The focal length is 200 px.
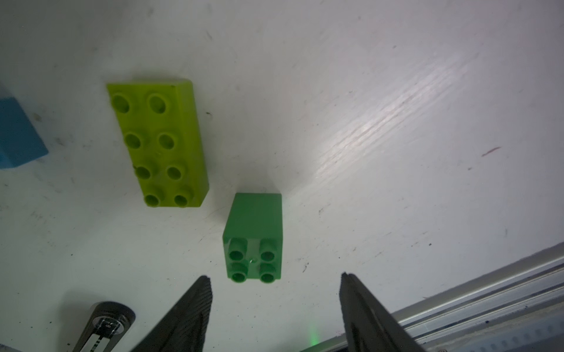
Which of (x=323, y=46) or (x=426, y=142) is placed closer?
(x=323, y=46)

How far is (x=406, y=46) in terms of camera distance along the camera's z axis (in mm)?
96

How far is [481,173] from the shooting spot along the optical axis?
0.420 feet

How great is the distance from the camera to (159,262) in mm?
166

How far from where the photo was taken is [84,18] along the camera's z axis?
3.59 inches

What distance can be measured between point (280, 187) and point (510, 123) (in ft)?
0.454

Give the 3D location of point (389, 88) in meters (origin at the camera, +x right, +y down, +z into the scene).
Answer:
(0.059, -0.042, 0.105)

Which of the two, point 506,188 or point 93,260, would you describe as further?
point 93,260

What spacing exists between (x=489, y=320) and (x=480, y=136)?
8.34 inches

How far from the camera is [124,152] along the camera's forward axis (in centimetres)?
12.1

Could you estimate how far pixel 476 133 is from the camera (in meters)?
0.116

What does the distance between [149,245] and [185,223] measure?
0.040 metres

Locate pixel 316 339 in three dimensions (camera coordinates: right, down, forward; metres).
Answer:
(0.042, 0.176, 0.223)

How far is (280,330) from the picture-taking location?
21.5 cm

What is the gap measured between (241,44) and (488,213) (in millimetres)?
197

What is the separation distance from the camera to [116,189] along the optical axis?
13.3cm

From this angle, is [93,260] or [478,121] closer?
[478,121]
